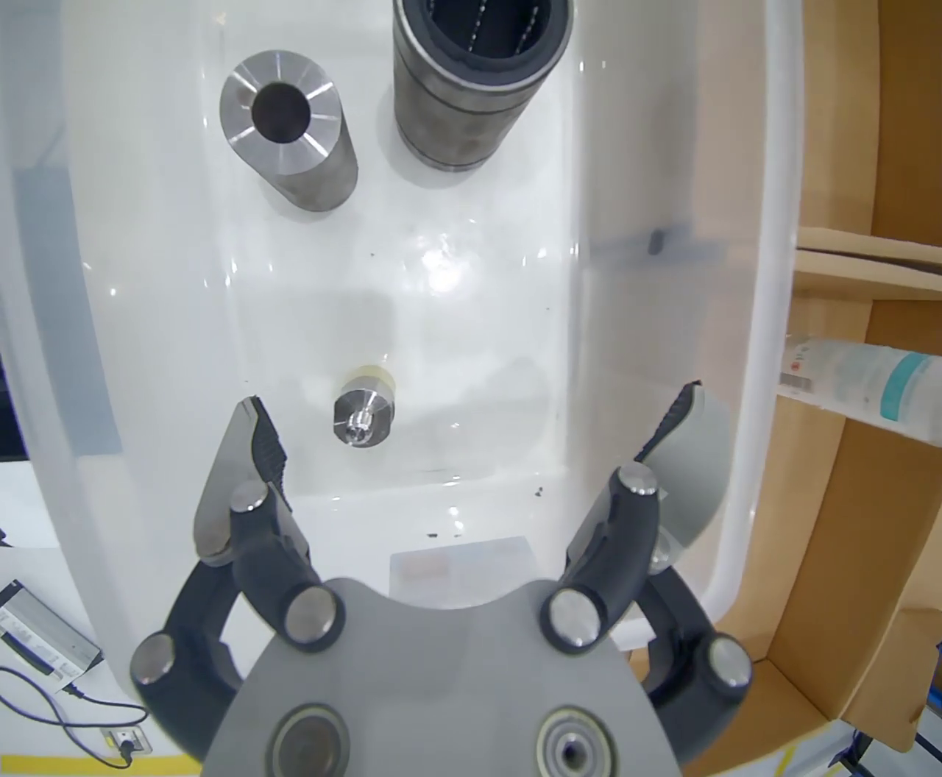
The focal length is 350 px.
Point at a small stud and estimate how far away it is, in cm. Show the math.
Position in the image: (361, 417)
Edges: (334, 405), (394, 410)
Apparent size = sqrt((394 - 334)^2 + (410 - 405)^2) = 60 px
Physical size: about 2.3 cm
Distance = focal length * physical size / apparent size = 350 * 2.3 / 60 = 13.4 cm
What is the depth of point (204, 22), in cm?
13.5
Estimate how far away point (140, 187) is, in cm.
14.5
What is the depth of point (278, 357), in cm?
17.1
